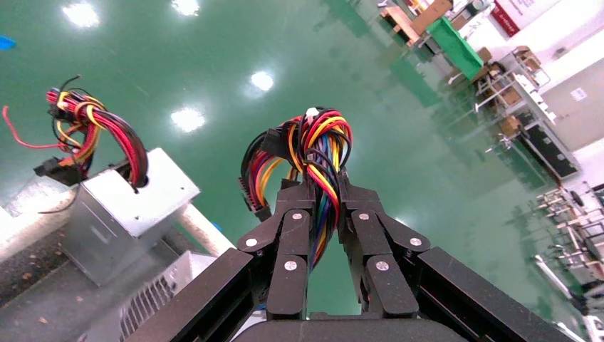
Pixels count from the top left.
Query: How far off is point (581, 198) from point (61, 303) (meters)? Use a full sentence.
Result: Taking depth into account, point (61, 303) and point (581, 198) are 6.18 meters apart.
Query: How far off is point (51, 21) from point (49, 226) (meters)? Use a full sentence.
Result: Taking depth into account, point (49, 226) and point (51, 21) are 1.69 meters apart.
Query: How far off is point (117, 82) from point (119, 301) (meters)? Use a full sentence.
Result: Taking depth into account, point (119, 301) and point (117, 82) are 1.48 meters apart.
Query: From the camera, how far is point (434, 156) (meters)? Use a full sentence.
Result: From the lens, point (434, 156) is about 3.34 meters away.
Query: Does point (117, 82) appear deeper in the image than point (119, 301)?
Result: Yes.
